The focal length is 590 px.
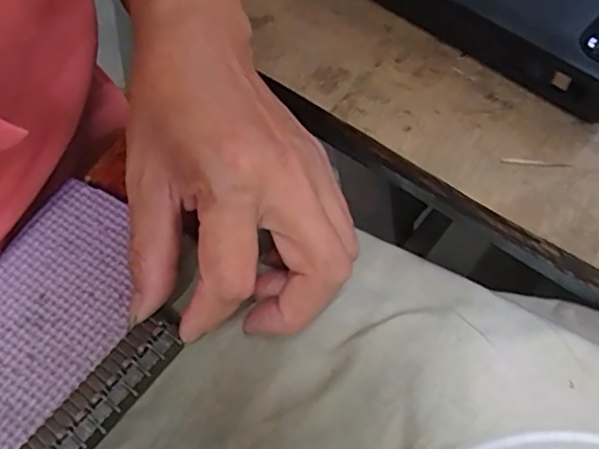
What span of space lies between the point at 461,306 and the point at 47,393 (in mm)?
170

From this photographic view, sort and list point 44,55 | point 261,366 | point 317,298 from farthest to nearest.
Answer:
1. point 44,55
2. point 261,366
3. point 317,298

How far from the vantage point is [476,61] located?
0.27m

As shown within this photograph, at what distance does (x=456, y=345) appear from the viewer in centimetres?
23.1

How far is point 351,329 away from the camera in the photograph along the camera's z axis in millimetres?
238

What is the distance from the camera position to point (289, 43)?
0.29m

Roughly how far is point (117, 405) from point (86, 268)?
0.226ft

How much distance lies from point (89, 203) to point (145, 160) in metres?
0.07

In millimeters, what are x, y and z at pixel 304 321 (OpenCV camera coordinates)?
(2, 35, 215)

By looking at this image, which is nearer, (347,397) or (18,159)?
(347,397)

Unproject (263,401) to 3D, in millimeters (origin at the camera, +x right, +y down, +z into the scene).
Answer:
(-13, 68, 226)

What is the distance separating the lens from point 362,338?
23.4cm

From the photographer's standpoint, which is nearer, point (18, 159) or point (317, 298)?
point (317, 298)

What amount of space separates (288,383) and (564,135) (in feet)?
0.51

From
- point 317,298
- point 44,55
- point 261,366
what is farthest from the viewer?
point 44,55

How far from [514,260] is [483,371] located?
8.5 centimetres

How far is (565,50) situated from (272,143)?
0.427 feet

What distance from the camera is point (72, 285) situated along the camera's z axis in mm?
262

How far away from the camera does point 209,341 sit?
24.3 centimetres

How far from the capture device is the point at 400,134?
0.25 metres

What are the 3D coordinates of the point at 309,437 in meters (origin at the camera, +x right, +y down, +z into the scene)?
(0.004, 0.079, 0.217)

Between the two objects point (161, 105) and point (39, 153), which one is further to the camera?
point (39, 153)

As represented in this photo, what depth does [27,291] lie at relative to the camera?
0.26 metres
